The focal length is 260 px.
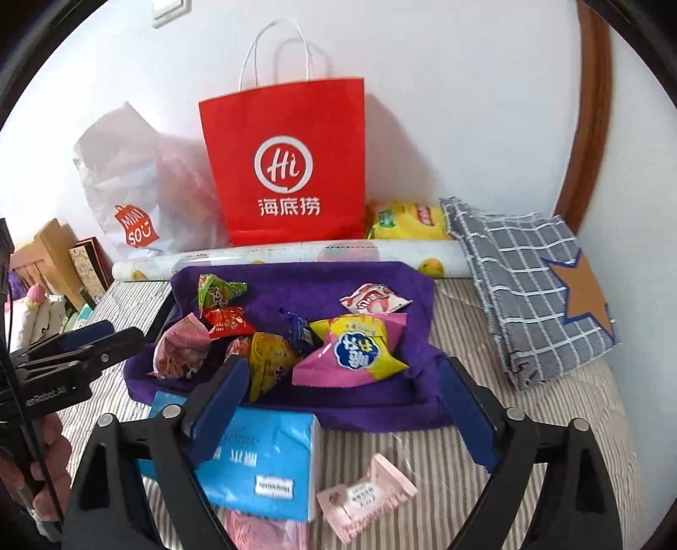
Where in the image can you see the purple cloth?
(380, 402)

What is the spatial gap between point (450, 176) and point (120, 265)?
2.156 ft

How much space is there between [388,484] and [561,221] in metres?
0.518

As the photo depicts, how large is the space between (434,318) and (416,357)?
0.325ft

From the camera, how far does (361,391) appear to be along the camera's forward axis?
0.783ft

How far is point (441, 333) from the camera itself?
30.3 cm

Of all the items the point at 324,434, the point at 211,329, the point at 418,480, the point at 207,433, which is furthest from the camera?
the point at 211,329

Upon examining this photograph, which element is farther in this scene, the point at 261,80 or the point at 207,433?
the point at 261,80

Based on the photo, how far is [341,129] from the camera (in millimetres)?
283

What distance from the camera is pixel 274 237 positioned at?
40.4 cm

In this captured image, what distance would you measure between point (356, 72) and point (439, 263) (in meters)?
0.331

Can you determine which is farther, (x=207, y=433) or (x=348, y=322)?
(x=348, y=322)

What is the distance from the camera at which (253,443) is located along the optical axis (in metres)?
0.155

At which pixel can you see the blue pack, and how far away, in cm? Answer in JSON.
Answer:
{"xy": [262, 464], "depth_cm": 14.4}

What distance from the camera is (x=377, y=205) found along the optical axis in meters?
0.442

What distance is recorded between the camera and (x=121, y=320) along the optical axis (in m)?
0.319

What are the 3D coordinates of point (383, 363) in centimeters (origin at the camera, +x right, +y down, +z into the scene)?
(3.6, 6.7, 22.4)

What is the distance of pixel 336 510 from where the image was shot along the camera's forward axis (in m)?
0.151

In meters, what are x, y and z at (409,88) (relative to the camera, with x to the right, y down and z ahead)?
(0.106, -0.323, 0.322)
